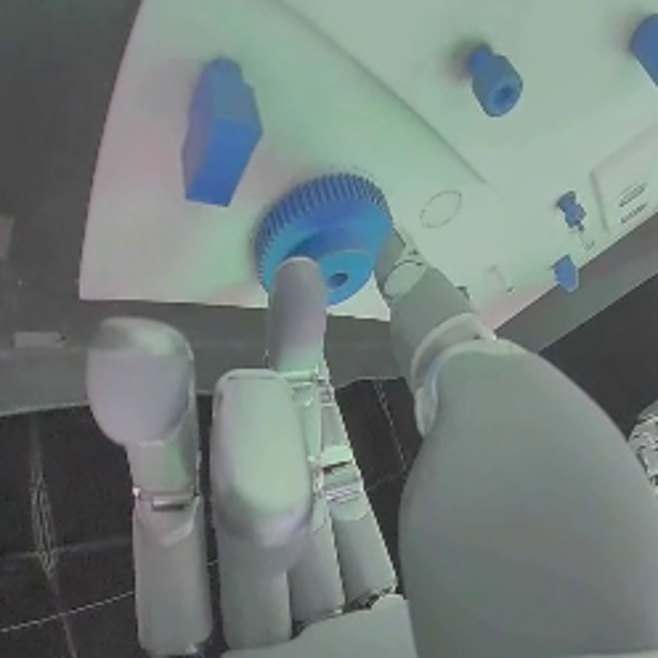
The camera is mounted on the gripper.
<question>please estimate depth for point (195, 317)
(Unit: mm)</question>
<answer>185 mm</answer>
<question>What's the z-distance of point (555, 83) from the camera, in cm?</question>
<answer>10.2 cm</answer>
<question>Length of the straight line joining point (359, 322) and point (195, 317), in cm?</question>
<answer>12.2 cm</answer>
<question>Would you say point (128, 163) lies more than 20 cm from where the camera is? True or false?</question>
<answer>false</answer>
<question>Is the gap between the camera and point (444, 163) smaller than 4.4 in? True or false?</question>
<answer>false</answer>
